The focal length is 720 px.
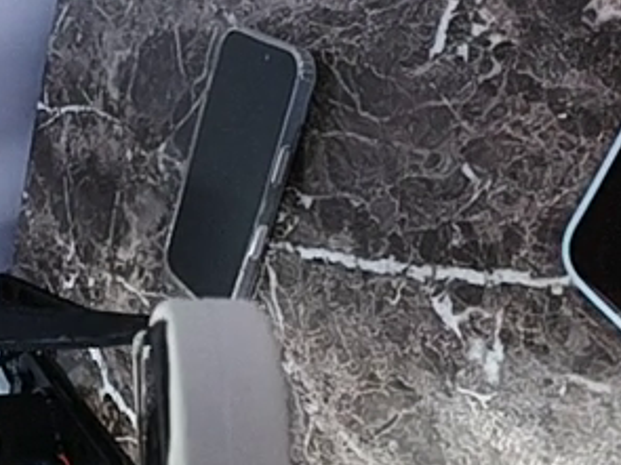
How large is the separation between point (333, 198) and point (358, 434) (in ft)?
0.355

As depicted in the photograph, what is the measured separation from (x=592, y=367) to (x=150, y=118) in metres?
0.320

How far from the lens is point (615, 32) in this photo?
233 millimetres

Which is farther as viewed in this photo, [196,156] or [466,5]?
[196,156]

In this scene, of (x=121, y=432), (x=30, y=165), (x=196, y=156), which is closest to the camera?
(x=196, y=156)

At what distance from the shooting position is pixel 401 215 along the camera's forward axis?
0.305 metres

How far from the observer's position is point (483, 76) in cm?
27.5

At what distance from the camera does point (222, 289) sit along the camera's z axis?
383mm

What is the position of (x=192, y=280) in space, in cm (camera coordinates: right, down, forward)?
(-6.6, 2.8, 40.4)

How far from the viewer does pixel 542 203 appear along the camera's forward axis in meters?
0.256

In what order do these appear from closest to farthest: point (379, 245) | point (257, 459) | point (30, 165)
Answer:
point (257, 459) < point (379, 245) < point (30, 165)

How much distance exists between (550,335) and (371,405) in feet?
0.310

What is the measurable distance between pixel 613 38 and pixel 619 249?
0.073 m

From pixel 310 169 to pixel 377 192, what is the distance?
4.5 cm

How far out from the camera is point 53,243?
566mm

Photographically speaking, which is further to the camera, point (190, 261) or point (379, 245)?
point (190, 261)

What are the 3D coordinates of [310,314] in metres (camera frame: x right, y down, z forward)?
(0.000, 0.039, 0.344)

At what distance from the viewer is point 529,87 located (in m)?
0.259

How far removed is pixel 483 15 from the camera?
0.273 m

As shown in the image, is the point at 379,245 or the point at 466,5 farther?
the point at 379,245

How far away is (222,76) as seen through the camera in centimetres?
38.0

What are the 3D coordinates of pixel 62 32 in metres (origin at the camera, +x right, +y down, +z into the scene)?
(-0.208, -0.170, 0.569)

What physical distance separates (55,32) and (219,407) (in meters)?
0.582
